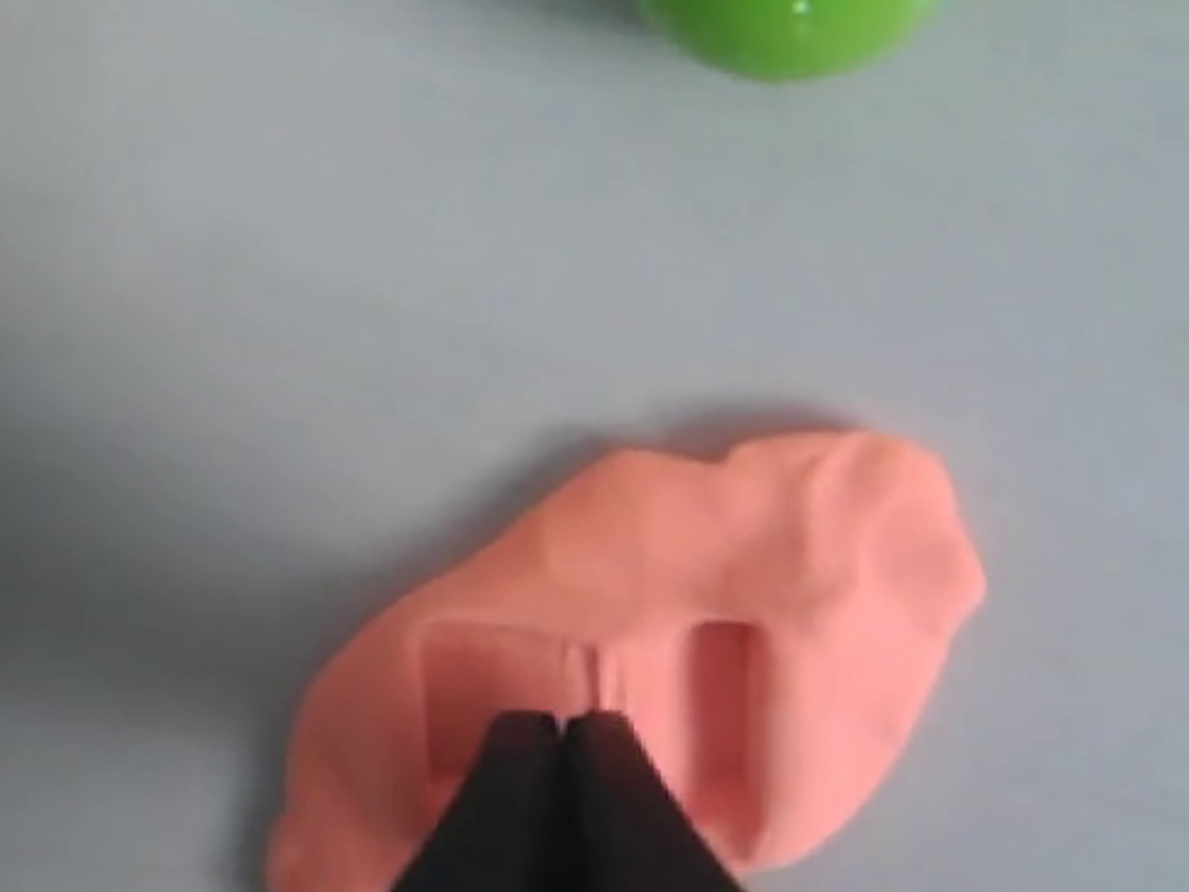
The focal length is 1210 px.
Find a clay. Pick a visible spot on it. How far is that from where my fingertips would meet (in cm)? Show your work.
Where the fingertips would meet: pixel (567, 807), depth ≈ 12.0 cm
Clay: pixel (765, 600), depth ≈ 12.4 cm
Forward = object depth − fingertip depth = 12.4 − 12.0 = 0.4 cm
Right of the fingertips ≈ 2.0 cm
Down from the fingertips ≈ -2.0 cm
Total distance = √(forward² + right² + down²) = √(0.4² + 2.0² + (-2.0)²) = 2.9 cm
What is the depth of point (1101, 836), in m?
0.135
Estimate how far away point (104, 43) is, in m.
0.133
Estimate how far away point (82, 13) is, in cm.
13.2
